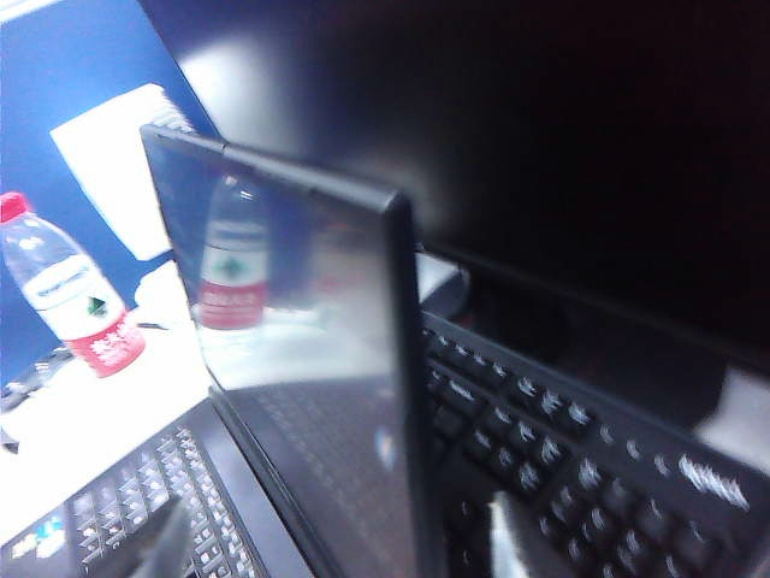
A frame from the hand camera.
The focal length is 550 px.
Q: Compute the distance along the gripper's forward axis from the finger tips to the separate black keyboard located at [566, 447].
A: Something like 15 centimetres.
Q: What's the lateral misalignment of the separate black keyboard located at [566, 447] relative to the jaws?
A: Roughly 10 centimetres to the right.
